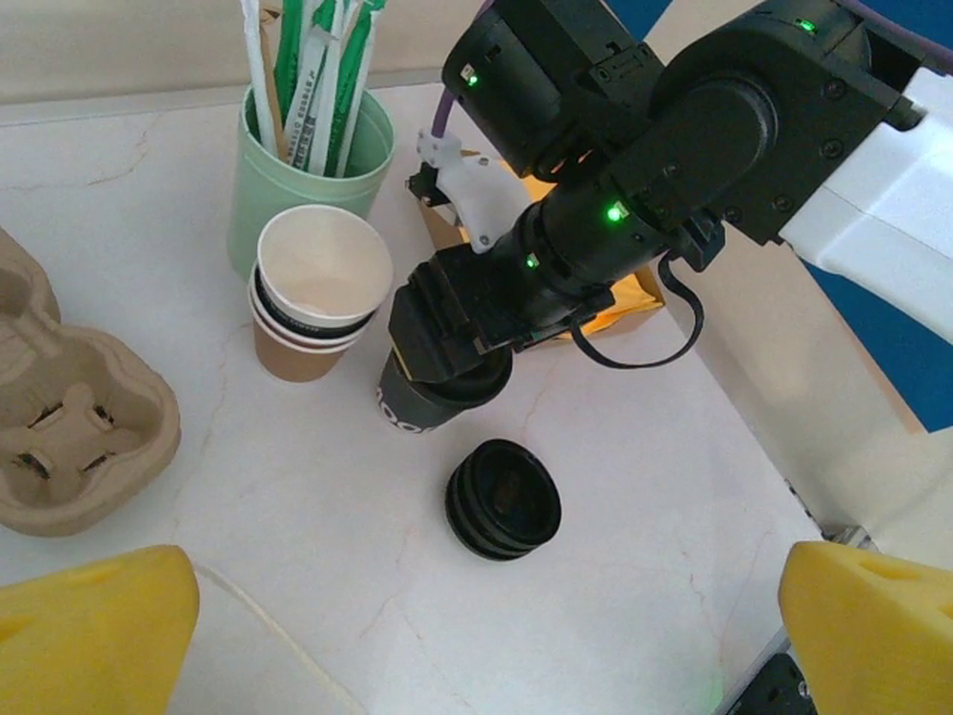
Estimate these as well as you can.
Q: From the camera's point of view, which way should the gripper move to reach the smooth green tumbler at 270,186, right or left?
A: Left
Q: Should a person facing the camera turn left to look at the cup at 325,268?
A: No
